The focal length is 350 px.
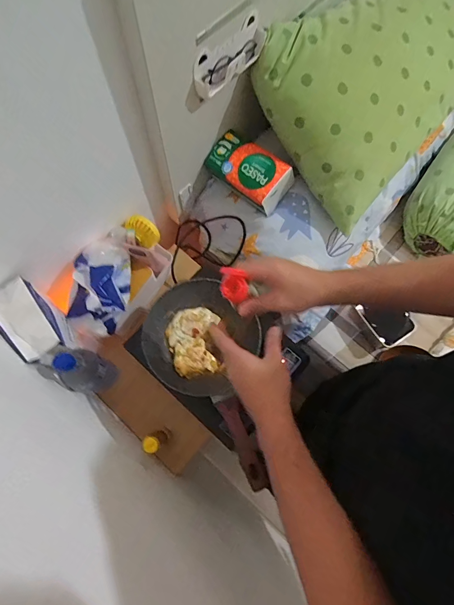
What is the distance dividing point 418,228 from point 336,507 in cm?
73.4

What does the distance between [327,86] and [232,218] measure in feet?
1.089

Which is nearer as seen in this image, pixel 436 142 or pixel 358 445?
pixel 358 445

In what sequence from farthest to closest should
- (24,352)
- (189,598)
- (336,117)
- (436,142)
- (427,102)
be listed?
(436,142), (427,102), (336,117), (24,352), (189,598)

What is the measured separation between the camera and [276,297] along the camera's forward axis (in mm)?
472

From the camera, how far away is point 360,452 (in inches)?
21.21

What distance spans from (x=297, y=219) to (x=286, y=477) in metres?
0.586

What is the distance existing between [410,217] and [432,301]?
0.558 m

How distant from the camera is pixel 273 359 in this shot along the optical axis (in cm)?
47.2

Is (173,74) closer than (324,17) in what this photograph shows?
No

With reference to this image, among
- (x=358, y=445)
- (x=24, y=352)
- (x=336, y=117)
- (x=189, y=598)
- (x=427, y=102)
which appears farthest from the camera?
(x=427, y=102)

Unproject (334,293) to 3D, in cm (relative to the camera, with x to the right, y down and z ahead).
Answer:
(14.4, -1.2, 46.4)

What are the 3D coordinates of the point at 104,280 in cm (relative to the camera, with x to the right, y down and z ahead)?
(-25.0, -4.5, 70.4)

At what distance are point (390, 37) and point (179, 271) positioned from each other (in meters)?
0.669

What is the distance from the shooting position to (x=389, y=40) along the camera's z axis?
26.86 inches

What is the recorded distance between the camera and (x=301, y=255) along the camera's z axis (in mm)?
827

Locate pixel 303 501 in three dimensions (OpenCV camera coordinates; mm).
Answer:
(83, 215, 373)

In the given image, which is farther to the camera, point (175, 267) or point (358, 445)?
point (175, 267)

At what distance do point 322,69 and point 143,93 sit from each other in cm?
34.2

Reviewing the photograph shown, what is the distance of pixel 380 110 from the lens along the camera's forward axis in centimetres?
70.4

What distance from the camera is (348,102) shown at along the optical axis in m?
0.678

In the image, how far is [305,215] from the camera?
0.817 metres

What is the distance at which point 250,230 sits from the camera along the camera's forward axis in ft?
2.765
